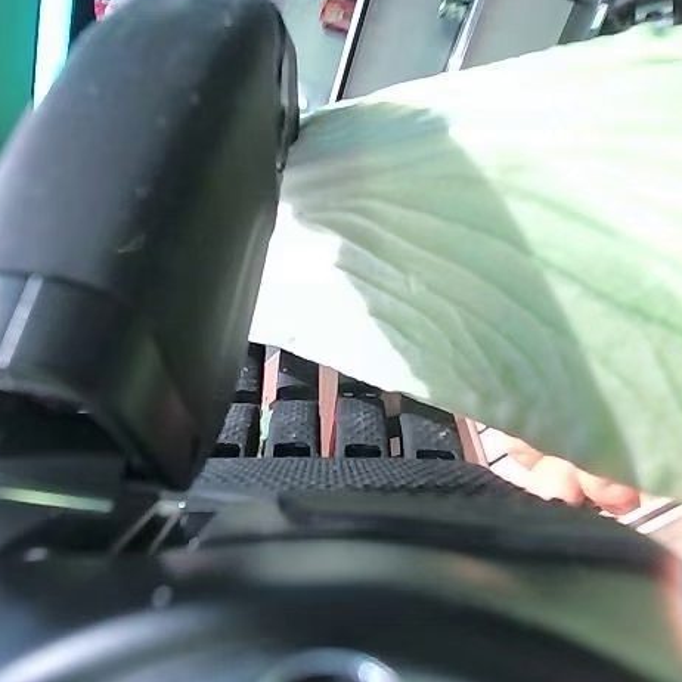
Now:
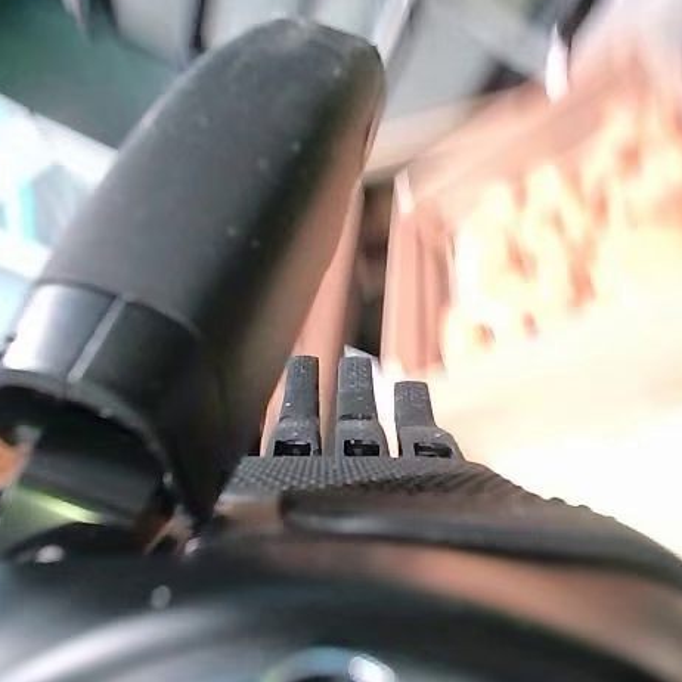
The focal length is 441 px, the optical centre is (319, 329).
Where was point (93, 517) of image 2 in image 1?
moved
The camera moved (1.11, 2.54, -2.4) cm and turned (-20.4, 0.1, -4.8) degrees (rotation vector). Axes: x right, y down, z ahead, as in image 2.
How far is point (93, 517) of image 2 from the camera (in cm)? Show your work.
Match in image 1: it moved, so can't triangulate
Estimated depth: about 5.0 cm
